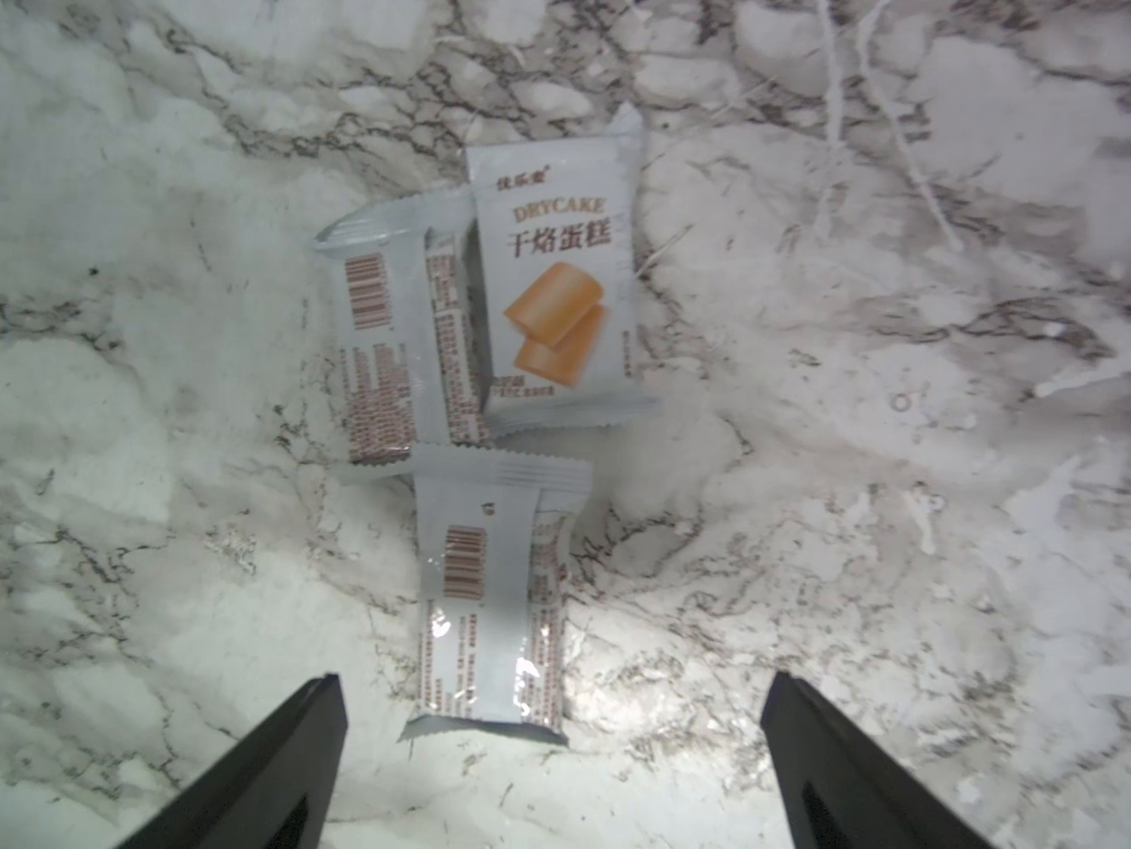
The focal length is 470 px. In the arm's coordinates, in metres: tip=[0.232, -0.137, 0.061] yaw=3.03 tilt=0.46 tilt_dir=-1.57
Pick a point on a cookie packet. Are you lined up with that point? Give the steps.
Cookie packet: at (500, 502)
Where the gripper would land: (554, 611)
Error right in the image ≈ -0.015 m
Error up in the image ≈ 0.030 m
Image right, in the arm's axes = (cos(yaw), sin(yaw)) = (cos(3.03), sin(3.03)) = (-0.994, 0.111)
Image up, in the arm's axes = (-sin(yaw), cos(yaw)) = (-0.111, -0.994)
Move = error right × image right + error up × image up = -0.015 × (-0.994, 0.111) + 0.030 × (-0.111, -0.994) = (0.012, -0.031) m
Goal = tip + move = (0.232, -0.137) + (0.012, -0.031) = (0.244, -0.168) m
Length of the move = √(0.012² + (-0.031)²) = 0.033 m
Lined up (within 0.02 m)? 0.033 ≥ 0.02, so no
